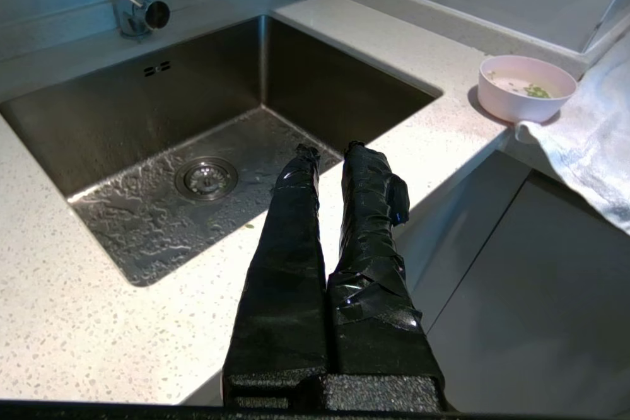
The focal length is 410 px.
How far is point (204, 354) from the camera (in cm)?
31.0
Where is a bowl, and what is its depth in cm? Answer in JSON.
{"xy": [533, 99], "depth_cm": 49.2}
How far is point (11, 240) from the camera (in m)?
0.38
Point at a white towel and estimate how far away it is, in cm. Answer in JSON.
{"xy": [609, 143], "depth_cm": 50.8}
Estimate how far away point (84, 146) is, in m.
0.67
